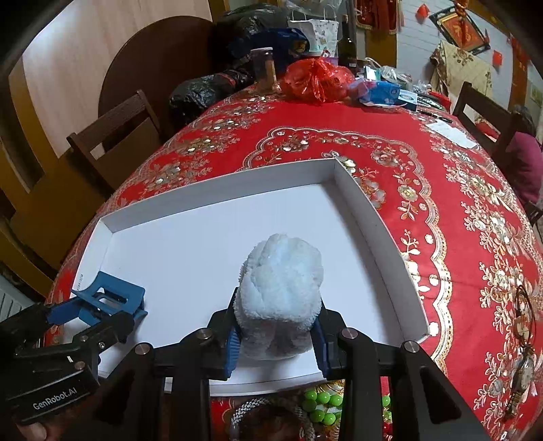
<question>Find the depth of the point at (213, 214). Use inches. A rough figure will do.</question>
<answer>9</answer>
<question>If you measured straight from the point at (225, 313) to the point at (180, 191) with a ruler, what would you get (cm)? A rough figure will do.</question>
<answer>19</answer>
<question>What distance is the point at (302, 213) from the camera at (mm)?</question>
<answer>222</answer>
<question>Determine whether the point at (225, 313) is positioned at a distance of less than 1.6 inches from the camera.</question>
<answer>no</answer>
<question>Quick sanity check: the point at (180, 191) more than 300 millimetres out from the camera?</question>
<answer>no</answer>
